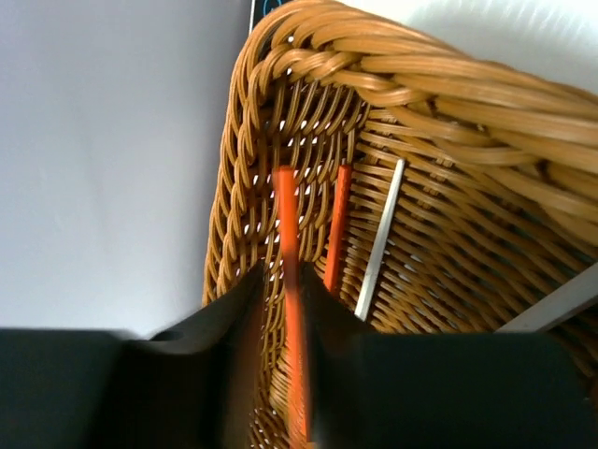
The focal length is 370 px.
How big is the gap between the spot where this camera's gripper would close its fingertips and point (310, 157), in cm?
5.1

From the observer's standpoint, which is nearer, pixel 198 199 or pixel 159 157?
pixel 159 157

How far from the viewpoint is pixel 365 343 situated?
3.5 cm

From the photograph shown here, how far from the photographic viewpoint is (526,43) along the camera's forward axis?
9.7 centimetres

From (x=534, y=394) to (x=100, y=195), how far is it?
243 millimetres

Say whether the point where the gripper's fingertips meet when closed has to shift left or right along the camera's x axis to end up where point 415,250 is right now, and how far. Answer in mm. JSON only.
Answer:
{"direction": "right", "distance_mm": 52}

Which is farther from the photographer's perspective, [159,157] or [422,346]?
[159,157]

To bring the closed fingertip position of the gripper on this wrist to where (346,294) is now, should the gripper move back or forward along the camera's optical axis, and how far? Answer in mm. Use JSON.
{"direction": "forward", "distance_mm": 32}

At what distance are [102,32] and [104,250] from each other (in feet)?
0.457

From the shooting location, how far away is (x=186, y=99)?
8.74 inches

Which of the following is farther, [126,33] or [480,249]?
[126,33]

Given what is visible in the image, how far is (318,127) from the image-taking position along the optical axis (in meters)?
0.149

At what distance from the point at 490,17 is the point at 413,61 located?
0.145 feet

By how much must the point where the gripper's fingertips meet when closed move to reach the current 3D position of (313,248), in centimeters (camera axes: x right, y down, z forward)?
(1.4, -0.7, 3.6)

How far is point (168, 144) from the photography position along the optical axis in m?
0.233

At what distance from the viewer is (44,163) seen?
0.193 metres

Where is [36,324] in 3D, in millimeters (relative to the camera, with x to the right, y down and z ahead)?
(-182, 65, 250)

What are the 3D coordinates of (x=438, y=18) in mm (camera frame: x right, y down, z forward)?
(44, -67, 115)

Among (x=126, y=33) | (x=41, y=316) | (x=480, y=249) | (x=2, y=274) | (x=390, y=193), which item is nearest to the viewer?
(x=480, y=249)

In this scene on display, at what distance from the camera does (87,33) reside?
6.67 inches

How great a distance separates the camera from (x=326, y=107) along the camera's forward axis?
141 mm

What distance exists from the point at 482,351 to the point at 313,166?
13.6cm

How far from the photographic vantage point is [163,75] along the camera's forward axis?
8.03 inches

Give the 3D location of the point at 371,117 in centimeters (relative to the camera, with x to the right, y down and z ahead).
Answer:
(2.9, -4.4, 14.4)

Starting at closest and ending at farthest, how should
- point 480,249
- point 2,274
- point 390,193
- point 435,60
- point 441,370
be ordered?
point 441,370 → point 435,60 → point 480,249 → point 390,193 → point 2,274

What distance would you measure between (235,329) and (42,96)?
168 millimetres

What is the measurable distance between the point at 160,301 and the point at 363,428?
1.048 feet
